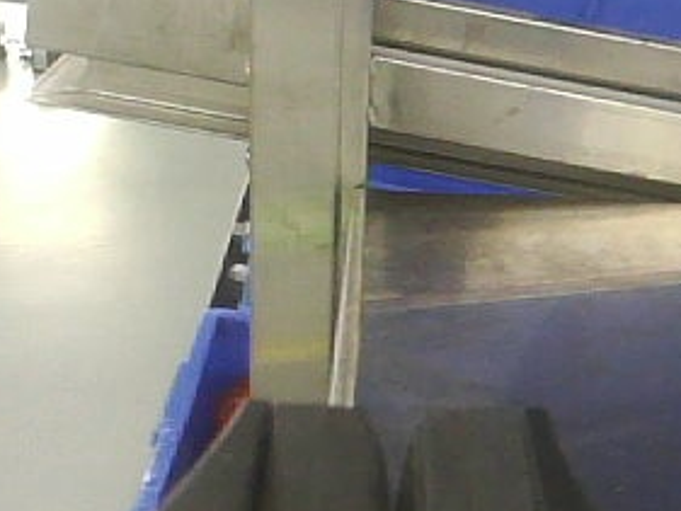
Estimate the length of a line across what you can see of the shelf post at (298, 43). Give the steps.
Actual span ≈ 6.0 cm
Edge pixels: (250, 43), (372, 43)
Span in the image = 372 − 250 = 122 px
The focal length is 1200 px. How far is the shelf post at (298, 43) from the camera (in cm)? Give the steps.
Distance = focal length × actual span / span in the image = 1200 × 6.0 / 122 = 59.0 cm
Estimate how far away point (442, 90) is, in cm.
61.3
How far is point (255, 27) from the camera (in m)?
0.592
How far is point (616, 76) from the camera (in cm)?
67.2
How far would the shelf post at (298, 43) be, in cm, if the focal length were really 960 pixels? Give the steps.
Distance = focal length × actual span / span in the image = 960 × 6.0 / 122 = 47.2 cm
